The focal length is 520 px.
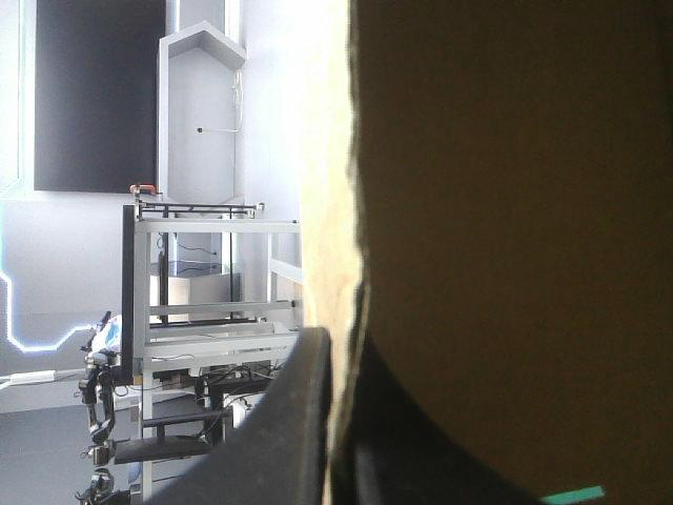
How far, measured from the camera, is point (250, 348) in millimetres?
2525

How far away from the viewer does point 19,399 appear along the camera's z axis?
3769 millimetres

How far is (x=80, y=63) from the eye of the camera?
12.886ft

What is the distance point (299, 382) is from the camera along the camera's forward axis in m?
0.090

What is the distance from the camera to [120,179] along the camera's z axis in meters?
4.041

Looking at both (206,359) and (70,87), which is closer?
(206,359)

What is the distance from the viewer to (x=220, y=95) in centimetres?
434.2

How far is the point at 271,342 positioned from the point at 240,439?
2589 mm

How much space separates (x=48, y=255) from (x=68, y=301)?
37.3 cm

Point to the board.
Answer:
(504, 211)

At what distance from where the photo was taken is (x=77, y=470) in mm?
3168

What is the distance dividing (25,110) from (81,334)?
1.694m

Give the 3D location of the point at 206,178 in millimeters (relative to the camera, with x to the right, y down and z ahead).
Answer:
(-1035, -398, 4298)

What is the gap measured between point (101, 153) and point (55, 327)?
134.7cm

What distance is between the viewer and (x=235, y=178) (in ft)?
14.442

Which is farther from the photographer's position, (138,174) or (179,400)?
(138,174)

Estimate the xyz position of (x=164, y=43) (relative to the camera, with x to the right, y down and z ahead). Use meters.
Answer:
(-1.287, -1.409, 4.032)
